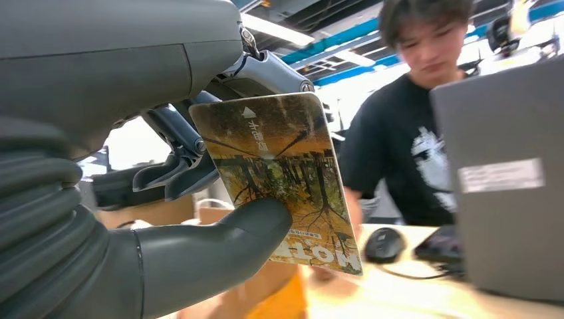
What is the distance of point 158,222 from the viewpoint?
90.5 cm
